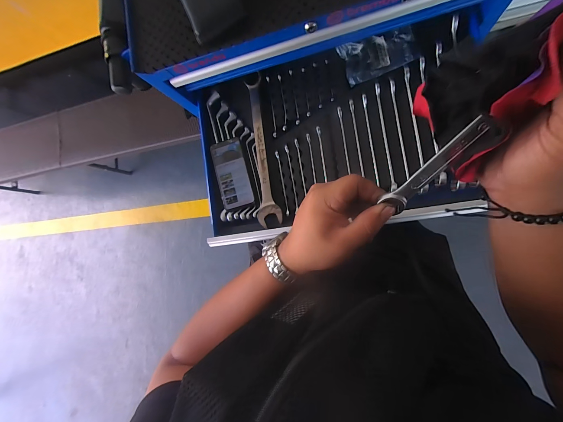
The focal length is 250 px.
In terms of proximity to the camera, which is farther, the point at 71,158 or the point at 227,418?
the point at 71,158

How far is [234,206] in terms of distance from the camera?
0.571 meters

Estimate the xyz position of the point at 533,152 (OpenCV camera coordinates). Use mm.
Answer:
(161, -37, 158)

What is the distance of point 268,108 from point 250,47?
14.3 cm

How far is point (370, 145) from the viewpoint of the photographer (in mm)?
510

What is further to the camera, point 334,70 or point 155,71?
point 334,70

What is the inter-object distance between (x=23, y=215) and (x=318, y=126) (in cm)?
271.8

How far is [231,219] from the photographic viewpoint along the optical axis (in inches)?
22.72

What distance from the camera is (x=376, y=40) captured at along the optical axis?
1.650 ft

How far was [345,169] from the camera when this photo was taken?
1.702 feet

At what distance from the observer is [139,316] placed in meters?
1.634

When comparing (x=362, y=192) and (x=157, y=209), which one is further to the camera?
(x=157, y=209)

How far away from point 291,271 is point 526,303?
23.8 cm

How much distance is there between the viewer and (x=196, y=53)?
444mm

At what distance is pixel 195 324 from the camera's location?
330 mm

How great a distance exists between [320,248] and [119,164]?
1.669 m

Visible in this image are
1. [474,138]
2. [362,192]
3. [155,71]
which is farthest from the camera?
[155,71]

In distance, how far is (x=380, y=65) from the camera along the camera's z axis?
0.497m

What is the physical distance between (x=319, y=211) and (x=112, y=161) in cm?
165.4

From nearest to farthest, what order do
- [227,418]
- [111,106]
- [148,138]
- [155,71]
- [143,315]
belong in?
[227,418], [155,71], [111,106], [148,138], [143,315]

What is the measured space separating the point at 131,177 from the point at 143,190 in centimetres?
10.7

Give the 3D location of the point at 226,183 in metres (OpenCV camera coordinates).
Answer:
(-0.126, -0.063, 0.571)

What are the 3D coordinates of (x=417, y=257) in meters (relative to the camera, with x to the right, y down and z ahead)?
(0.256, 0.087, 0.468)
